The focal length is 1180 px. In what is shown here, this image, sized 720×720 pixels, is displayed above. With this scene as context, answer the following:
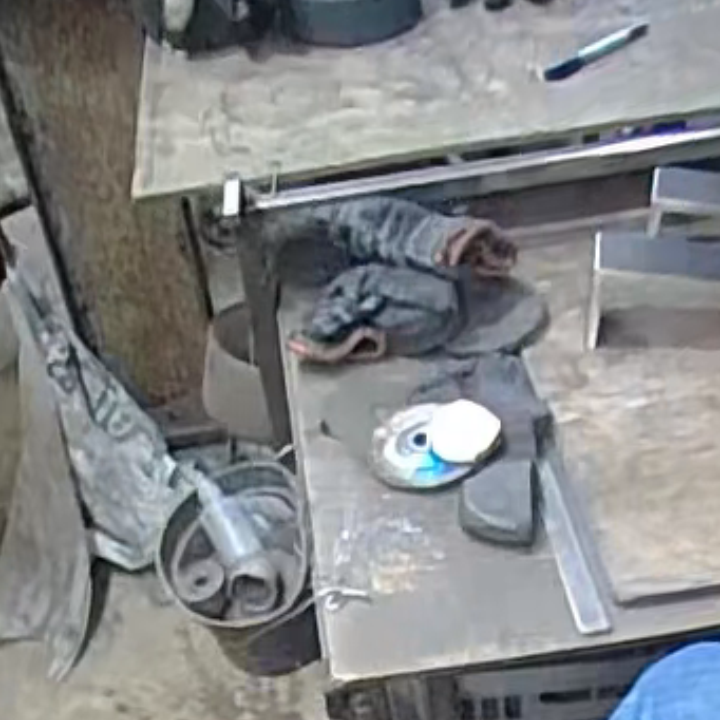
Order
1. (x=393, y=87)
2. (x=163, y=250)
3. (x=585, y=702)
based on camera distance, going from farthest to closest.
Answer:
(x=163, y=250)
(x=393, y=87)
(x=585, y=702)

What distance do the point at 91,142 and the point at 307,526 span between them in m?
0.943

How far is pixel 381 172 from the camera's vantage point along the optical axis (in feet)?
3.285

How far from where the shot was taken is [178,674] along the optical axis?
1.492m

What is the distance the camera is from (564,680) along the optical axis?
93.6 cm

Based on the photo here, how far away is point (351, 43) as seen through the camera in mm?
1224

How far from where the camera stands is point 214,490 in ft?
2.910

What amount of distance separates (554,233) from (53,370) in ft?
2.636

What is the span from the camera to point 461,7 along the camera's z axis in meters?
1.243

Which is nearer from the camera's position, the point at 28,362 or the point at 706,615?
the point at 706,615

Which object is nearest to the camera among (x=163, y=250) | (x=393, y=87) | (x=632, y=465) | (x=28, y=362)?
(x=632, y=465)

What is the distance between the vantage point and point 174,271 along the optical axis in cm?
177.9

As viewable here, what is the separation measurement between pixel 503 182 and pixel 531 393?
0.212m

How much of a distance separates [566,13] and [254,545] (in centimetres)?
64.3

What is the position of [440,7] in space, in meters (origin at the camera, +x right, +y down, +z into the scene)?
(0.083, -0.365, 1.242)

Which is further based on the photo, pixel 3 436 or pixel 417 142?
pixel 3 436

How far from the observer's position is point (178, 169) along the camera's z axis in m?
1.040

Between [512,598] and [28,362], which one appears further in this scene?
[28,362]

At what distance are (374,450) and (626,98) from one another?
403mm

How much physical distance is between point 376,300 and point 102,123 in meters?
0.773

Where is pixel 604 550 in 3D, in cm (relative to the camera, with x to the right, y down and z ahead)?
(16.1, 12.5, 76.9)

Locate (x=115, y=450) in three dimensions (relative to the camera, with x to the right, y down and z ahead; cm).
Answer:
(-32.4, 12.1, 156.8)

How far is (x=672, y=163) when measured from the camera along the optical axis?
39.08 inches
